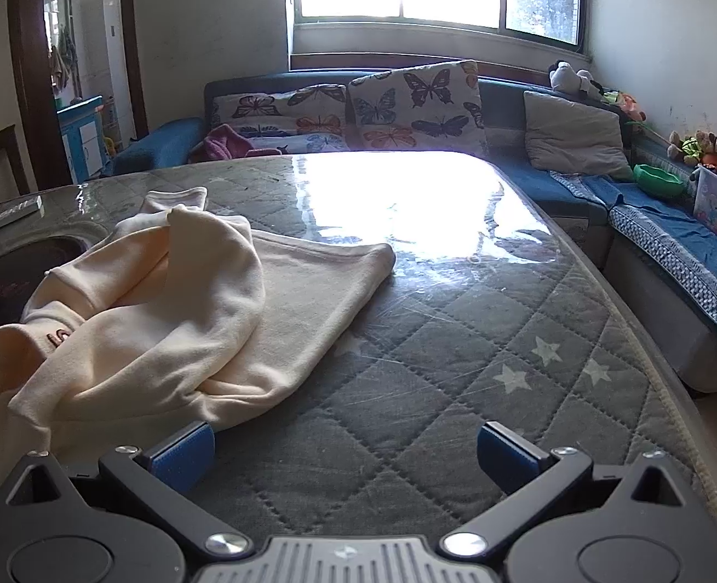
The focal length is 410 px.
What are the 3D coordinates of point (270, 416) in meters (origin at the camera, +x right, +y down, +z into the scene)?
(-0.046, 0.065, 0.203)

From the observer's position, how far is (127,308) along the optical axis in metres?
0.233

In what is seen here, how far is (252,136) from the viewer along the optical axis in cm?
160.6

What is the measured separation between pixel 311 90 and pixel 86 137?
2279 mm

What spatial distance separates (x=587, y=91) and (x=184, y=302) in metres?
2.397

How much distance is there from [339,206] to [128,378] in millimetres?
299

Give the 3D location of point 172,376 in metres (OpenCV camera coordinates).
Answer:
(-0.094, 0.042, 0.188)

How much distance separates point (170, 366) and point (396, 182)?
14.94 inches

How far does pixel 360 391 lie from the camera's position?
0.220m

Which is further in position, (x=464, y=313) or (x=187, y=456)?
(x=464, y=313)

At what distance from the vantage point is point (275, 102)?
1.669m

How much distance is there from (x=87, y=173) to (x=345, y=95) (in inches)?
94.25

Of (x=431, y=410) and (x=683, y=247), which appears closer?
(x=431, y=410)

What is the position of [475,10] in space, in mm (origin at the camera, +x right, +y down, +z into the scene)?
(818, -1976, 2263)

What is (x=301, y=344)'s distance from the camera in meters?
0.241

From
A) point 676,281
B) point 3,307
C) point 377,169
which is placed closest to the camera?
point 3,307

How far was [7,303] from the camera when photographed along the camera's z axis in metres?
0.300

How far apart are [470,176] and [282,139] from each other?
127.5cm

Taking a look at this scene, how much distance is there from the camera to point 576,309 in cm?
28.4

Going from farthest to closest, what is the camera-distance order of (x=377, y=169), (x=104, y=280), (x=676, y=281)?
(x=676, y=281)
(x=377, y=169)
(x=104, y=280)

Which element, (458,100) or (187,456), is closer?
(187,456)

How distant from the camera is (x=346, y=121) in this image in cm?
174.8

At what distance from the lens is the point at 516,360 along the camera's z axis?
0.785ft
